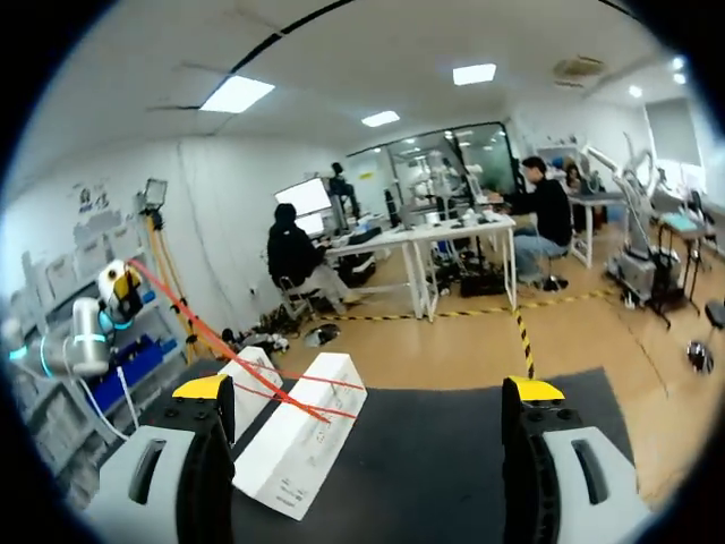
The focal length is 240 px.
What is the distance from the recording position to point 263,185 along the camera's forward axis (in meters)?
3.19

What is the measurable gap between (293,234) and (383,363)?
3.923 feet

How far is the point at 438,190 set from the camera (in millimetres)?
2678

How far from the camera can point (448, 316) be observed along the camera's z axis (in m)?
1.95

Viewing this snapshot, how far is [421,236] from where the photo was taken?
5.612 ft

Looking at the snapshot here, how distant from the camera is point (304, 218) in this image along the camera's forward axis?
8.399ft

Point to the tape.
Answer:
(258,379)

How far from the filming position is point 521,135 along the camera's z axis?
3.09m

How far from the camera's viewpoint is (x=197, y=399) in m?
0.07

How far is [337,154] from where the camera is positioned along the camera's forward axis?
5393 mm

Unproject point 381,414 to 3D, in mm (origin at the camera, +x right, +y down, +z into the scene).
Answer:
(22, 240, 371)

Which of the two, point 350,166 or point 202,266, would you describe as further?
point 350,166

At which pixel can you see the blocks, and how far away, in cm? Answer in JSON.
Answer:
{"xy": [304, 445], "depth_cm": 24.8}

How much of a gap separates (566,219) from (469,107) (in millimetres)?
3703

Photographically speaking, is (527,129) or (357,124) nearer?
(527,129)

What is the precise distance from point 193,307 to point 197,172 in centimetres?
160.5

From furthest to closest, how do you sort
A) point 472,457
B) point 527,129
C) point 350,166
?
point 350,166
point 527,129
point 472,457

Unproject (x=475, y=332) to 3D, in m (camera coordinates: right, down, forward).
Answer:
(0.797, 0.413, 1.632)

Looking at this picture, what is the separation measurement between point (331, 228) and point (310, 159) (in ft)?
7.17
